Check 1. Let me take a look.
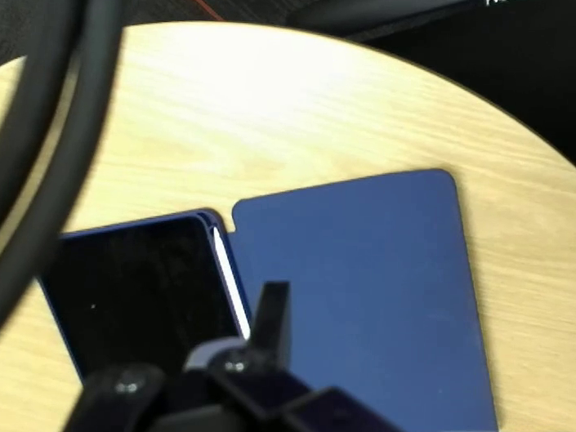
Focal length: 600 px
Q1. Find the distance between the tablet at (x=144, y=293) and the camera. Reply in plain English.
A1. It's roughly 55.8cm from the lens.

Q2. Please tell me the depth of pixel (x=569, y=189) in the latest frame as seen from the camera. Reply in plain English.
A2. 44.9cm or so.

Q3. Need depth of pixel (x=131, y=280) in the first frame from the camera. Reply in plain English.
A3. Around 55.6cm.

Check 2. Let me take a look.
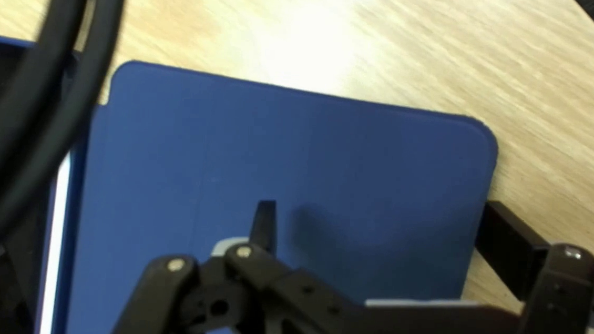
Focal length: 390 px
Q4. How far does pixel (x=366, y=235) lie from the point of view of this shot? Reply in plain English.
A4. 16.9cm, roughly.

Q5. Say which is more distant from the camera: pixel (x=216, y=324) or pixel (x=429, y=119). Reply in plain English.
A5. Pixel (x=429, y=119) is farther.

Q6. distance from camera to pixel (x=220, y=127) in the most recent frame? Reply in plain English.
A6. Pixel (x=220, y=127) in the most recent frame sits about 18.4cm away.

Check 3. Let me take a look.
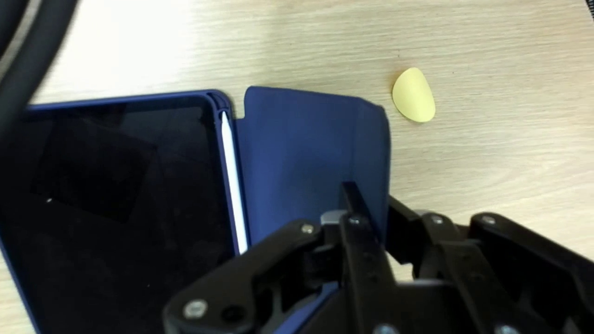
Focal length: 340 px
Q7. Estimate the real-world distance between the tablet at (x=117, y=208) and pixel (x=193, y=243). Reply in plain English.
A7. 7.3cm or so.

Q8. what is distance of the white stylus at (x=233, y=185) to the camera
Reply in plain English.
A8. I'd say 30.7cm.

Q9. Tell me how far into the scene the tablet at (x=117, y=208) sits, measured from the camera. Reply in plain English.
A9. 29.3cm from the camera.

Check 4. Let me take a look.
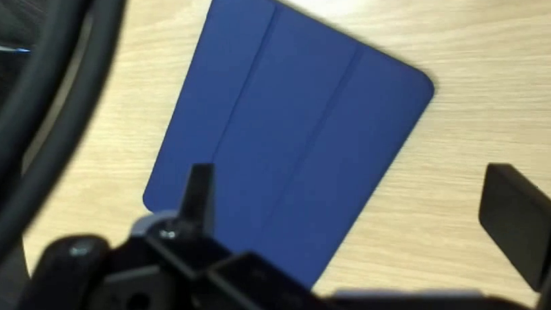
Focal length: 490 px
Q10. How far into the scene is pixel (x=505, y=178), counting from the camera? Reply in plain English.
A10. The camera is 15.0cm from pixel (x=505, y=178).

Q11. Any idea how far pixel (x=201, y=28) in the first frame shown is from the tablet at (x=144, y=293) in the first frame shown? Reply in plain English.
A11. approx 24.0cm

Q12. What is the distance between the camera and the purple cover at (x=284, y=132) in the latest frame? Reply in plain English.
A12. Somewhere near 44.6cm.

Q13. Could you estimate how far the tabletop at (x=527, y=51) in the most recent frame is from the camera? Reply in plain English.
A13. I'd estimate 37.8cm.

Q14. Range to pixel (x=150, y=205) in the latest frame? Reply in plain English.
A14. Estimated at 52.2cm.

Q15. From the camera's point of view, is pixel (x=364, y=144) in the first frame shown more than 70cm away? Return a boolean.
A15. false

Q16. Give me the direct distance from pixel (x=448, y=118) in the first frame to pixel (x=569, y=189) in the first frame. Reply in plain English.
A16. Best guess: 10.9cm.

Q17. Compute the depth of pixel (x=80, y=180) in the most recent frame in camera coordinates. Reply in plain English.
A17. About 53.4cm from the camera.

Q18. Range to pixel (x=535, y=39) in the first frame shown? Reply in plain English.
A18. 69.4cm, roughly.

